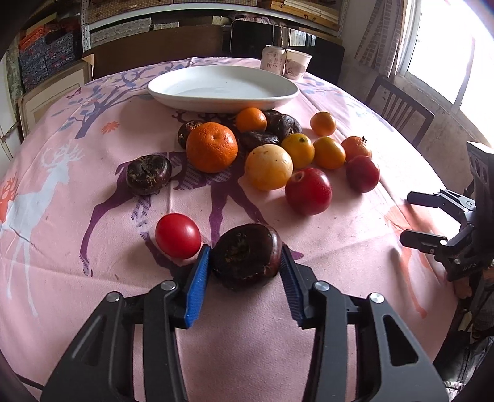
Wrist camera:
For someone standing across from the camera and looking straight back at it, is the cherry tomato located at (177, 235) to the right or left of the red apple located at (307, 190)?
right
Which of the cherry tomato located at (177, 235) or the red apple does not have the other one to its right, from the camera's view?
the red apple
